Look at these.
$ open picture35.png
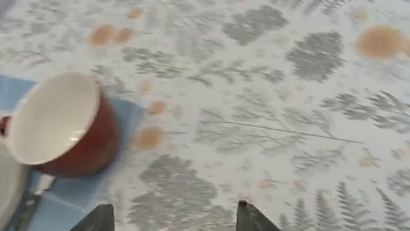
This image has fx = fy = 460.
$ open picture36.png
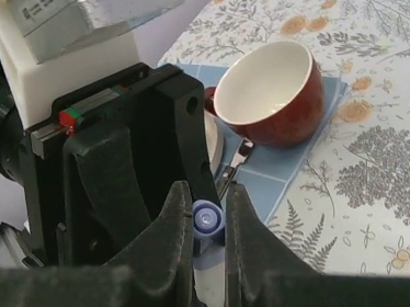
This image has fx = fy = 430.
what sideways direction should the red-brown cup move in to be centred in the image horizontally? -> left
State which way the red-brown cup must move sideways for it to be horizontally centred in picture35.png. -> right
